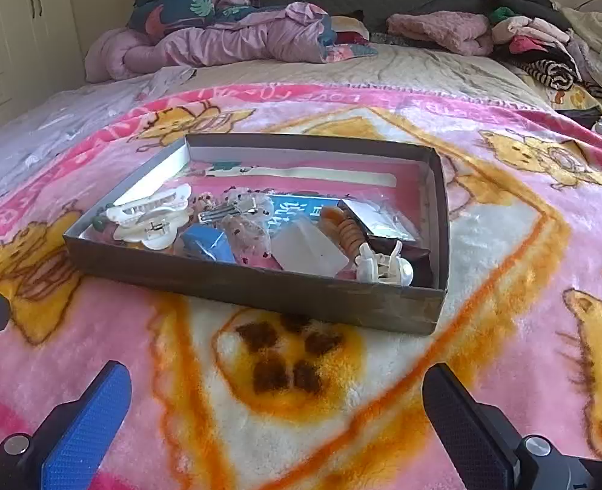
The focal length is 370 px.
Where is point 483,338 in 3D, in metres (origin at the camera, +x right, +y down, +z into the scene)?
(0.117, 0.058, 0.211)

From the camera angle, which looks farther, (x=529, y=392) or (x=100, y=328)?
(x=100, y=328)

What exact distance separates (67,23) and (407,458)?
320.5cm

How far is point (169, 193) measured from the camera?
0.300m

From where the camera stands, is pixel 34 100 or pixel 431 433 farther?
pixel 34 100

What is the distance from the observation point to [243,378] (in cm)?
20.7

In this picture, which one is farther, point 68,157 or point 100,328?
point 68,157

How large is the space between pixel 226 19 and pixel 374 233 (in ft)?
4.524

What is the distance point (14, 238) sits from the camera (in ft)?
1.179

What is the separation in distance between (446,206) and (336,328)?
0.426ft

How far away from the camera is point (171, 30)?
1272mm

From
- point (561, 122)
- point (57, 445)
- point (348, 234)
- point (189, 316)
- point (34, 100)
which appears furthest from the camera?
point (34, 100)

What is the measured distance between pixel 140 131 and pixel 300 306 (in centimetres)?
54.0

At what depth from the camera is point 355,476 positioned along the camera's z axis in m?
0.156

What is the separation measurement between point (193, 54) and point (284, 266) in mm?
1320

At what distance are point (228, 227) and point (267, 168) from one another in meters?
0.161

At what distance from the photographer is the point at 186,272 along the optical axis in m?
0.244

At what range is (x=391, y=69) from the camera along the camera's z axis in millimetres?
1015

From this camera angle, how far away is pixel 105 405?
0.289ft

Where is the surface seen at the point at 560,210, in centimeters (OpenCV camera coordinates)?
(28.5, -4.2, 33.5)

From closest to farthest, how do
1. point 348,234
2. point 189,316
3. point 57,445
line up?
point 57,445
point 189,316
point 348,234

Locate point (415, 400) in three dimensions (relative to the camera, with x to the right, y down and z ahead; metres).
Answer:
(0.065, 0.085, 0.187)

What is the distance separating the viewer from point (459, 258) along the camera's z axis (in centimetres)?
27.8
